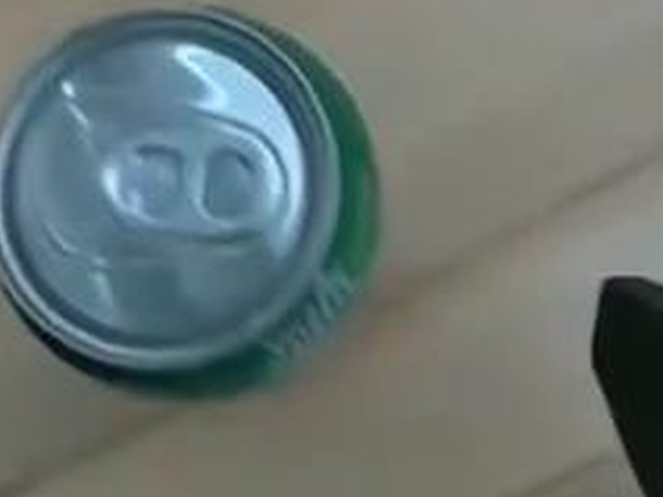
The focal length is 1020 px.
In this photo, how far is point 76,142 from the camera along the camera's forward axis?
0.148 m

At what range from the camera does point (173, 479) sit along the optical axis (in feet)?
0.861

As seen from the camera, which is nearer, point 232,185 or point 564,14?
point 232,185

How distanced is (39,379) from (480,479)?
114mm

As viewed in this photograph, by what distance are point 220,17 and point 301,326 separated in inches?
1.87

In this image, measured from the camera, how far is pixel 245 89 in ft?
0.489

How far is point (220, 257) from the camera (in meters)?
0.146

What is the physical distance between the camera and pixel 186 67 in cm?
14.9

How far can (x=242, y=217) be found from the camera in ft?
0.480

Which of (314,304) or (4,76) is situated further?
(4,76)

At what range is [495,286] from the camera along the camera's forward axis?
0.264m

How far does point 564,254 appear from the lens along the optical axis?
265 millimetres

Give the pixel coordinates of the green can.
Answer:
(179, 198)

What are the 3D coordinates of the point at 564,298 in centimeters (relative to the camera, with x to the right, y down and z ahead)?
(5.6, 1.1, 26.4)

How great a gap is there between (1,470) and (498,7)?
0.179 metres

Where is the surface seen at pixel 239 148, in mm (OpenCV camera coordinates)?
(-14, -15, 147)

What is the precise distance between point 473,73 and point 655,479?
178 millimetres
